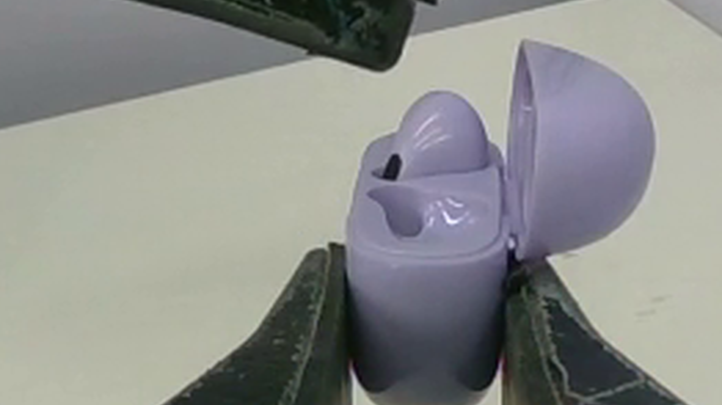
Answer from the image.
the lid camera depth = 13.0 cm
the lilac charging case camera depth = 13.5 cm
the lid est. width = 1.8 cm
